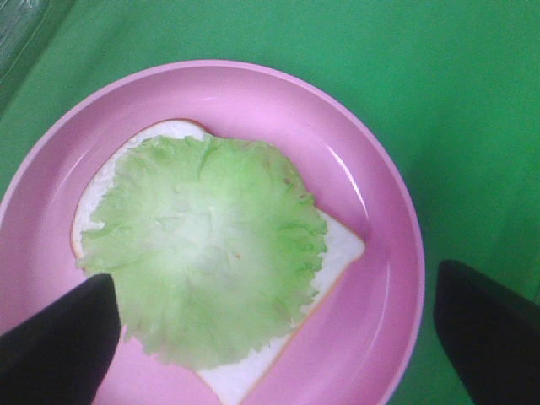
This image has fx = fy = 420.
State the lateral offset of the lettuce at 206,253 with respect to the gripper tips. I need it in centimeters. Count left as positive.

3

